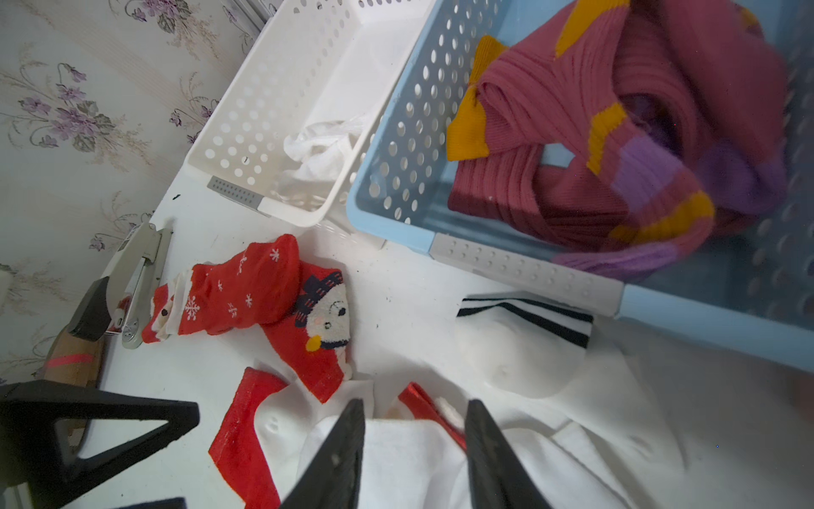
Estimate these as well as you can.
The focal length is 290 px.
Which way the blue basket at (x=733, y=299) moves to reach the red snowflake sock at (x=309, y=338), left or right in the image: left.
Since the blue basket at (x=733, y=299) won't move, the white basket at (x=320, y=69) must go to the right in the image to meet it.
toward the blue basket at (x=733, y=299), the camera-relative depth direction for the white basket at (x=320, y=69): closer
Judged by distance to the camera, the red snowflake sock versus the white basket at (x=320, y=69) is closer.
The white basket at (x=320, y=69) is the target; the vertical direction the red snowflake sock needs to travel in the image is up.
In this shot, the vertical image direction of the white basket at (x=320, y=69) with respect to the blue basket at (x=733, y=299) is up.
